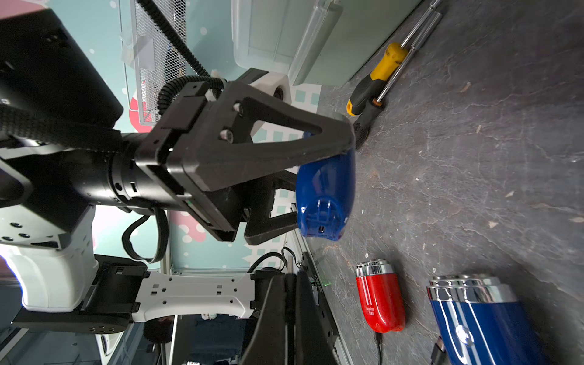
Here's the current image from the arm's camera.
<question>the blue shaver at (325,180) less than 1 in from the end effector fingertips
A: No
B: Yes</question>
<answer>A</answer>
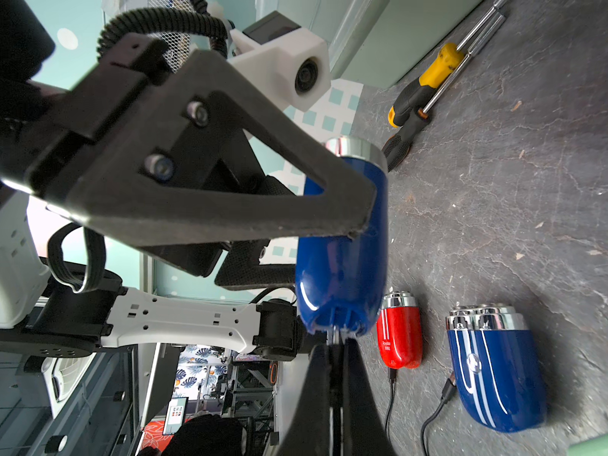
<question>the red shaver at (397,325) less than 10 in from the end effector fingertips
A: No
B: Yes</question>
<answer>B</answer>
